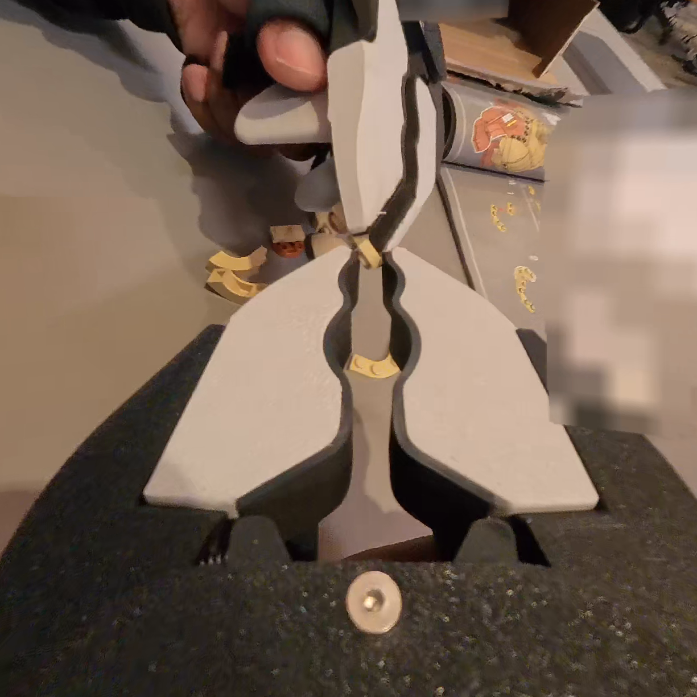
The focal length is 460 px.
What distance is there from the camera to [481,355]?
89 mm

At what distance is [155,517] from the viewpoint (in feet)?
0.218

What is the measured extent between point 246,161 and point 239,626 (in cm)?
23.5

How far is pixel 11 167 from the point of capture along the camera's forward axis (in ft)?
0.642

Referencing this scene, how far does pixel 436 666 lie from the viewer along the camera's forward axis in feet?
0.163

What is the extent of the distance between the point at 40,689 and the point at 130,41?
0.312 metres

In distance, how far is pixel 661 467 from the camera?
6.9 cm

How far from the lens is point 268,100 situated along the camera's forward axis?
151 mm

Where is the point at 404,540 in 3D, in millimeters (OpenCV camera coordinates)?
(22, 69, 182)

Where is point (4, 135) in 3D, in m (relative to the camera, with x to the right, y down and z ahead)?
(-0.153, -0.097, 0.202)

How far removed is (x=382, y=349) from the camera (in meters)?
0.216

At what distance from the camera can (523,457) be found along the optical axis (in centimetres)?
7.2

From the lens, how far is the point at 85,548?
6.4cm

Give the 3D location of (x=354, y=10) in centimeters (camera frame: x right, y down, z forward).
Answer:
(0.2, -10.4, 12.7)
